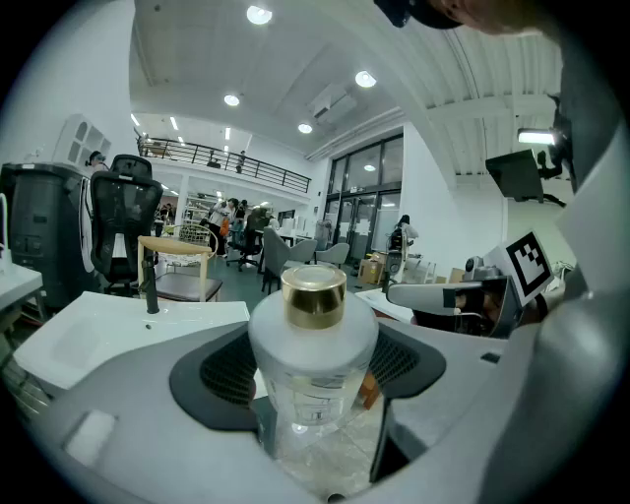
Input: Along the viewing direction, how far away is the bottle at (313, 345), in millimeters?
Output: It's roughly 54 mm from the lens.
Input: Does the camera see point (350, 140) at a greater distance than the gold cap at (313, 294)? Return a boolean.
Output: True
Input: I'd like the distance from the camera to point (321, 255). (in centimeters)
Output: It's roughly 182.8 cm from the lens.
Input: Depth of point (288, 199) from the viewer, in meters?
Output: It's roughly 6.327 m from the lens.
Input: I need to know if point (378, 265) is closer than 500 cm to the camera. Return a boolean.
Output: True
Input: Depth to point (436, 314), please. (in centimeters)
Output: It's roughly 12.7 cm from the lens.
